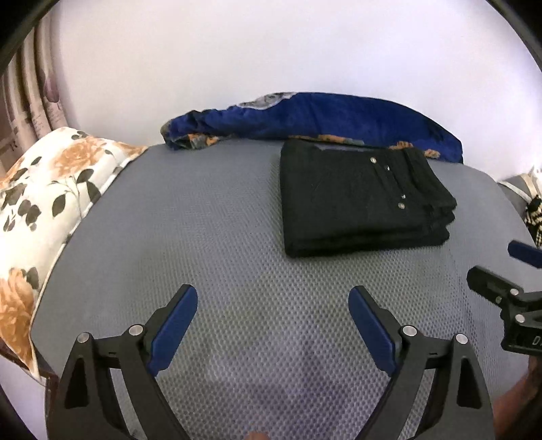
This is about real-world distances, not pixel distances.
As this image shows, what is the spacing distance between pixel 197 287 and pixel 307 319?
12.7 cm

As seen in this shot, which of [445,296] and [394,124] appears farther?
[394,124]

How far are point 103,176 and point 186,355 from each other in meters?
0.452

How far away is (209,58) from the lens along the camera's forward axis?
1.295 ft

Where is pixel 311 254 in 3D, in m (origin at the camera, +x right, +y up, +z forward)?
(0.047, -0.031, 0.247)

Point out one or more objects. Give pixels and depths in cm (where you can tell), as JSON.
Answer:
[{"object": "grey honeycomb-mesh mattress", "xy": [210, 237]}, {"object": "plain pale wall", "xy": [271, 51], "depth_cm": 37.9}, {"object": "rumpled blue velvet blanket", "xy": [322, 118], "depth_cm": 39.5}, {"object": "floral cream pillow", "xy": [44, 203]}, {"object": "folded black pants", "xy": [362, 200], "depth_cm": 27.3}]

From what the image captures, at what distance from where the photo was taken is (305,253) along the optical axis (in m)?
0.245

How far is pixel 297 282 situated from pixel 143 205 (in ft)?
0.978

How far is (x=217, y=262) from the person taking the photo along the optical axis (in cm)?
24.6

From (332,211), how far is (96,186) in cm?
49.9

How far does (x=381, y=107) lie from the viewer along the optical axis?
1.232 ft

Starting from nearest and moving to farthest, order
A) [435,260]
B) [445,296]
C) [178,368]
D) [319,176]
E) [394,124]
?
[178,368] < [445,296] < [435,260] < [319,176] < [394,124]

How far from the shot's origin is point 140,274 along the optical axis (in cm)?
23.2

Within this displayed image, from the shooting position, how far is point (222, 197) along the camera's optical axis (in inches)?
12.89

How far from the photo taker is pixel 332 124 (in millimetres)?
398

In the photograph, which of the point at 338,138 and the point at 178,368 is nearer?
the point at 178,368

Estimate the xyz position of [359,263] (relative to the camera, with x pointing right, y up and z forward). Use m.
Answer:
(0.107, -0.042, 0.237)

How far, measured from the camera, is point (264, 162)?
15.57 inches
